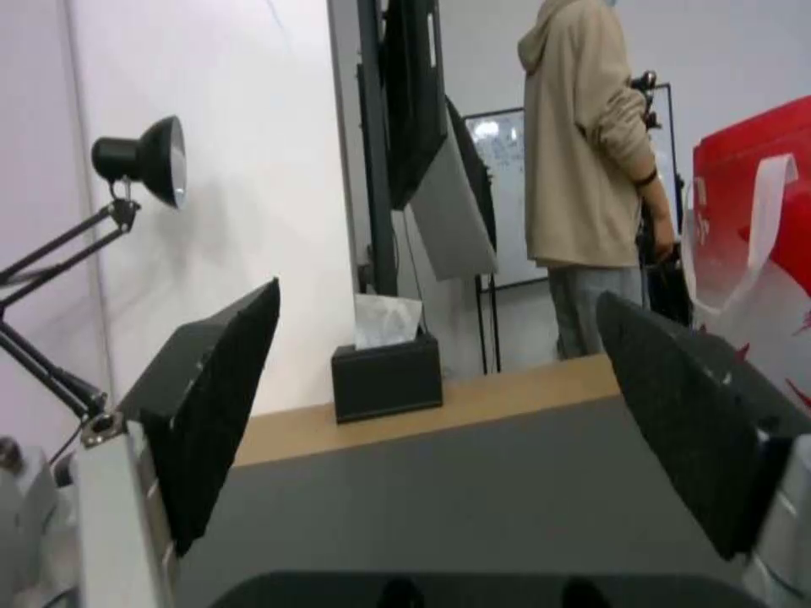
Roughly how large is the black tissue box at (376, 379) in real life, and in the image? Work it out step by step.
Physical span ≈ 19.5 cm
Opposite edges: (334, 386), (440, 369)
Apparent span = √((440 - 334)² + (386 - 369)²) = 107 px
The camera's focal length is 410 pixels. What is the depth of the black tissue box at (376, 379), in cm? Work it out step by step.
Depth = focal length × physical span / apparent span = 410 × 19.5 / 107 = 74.7 cm
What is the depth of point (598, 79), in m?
1.226
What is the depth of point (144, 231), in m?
0.874
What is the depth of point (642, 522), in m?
0.371
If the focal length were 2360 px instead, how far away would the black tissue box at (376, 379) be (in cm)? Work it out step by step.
Depth = focal length × physical span / apparent span = 2360 × 19.5 / 107 = 430.1 cm
